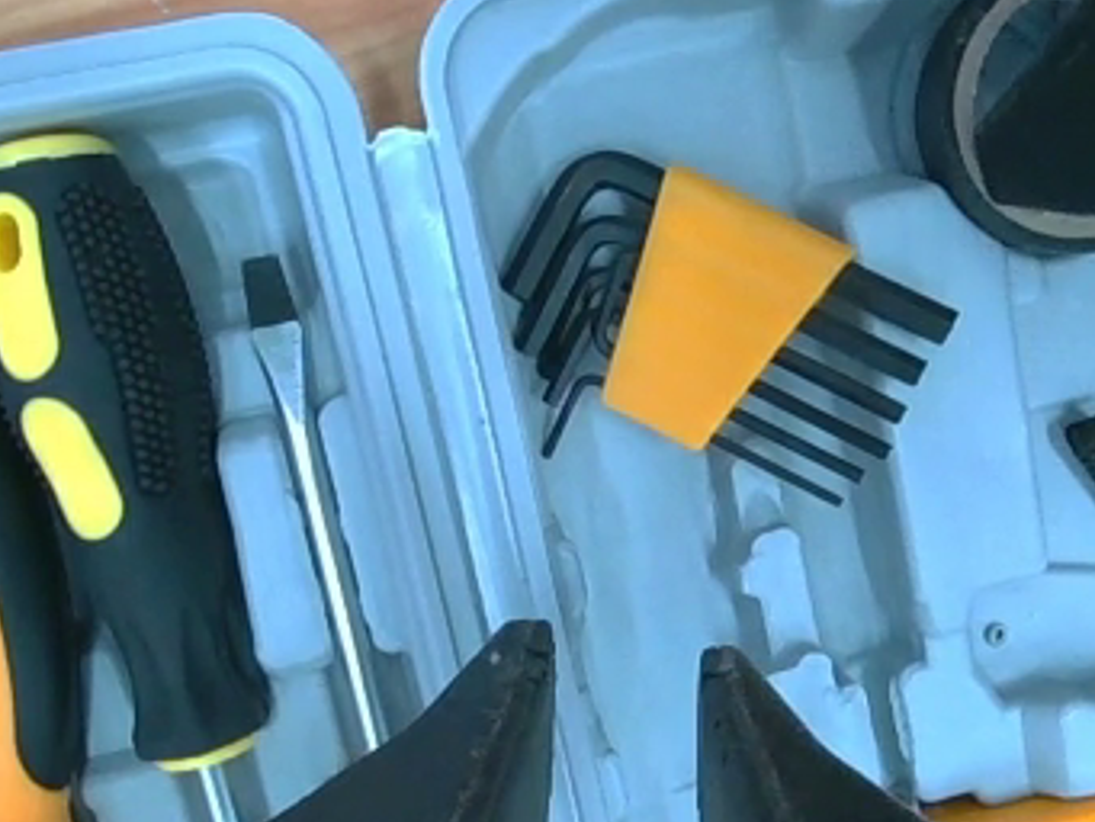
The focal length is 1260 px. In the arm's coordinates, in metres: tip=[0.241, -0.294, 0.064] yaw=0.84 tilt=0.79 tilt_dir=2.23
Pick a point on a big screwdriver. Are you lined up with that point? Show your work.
Big screwdriver: at (88, 322)
Where the gripper would land if lowered vertically: (572, 607)
Gap right in the picture ~ -0.064 m
Gap up in the picture ~ 0.040 m
Picture right, in the arm's axes = (cos(yaw), sin(yaw)) = (cos(0.84), sin(0.84)) = (0.667, 0.745)
Picture up, in the arm's axes = (-sin(yaw), cos(yaw)) = (-0.745, 0.667)
Move = gap right * picture right + gap up * picture up = -0.064 * (0.667, 0.745) + 0.040 * (-0.745, 0.667) = (-0.072, -0.021) m
New position = tip + move = (0.241, -0.294) + (-0.072, -0.021) = (0.169, -0.315) m
Distance to move = sqrt((-0.072)**2 + (-0.021)**2) = 0.075 m
Lined up (within 0.02 m)? 0.075 >= 0.02, so no
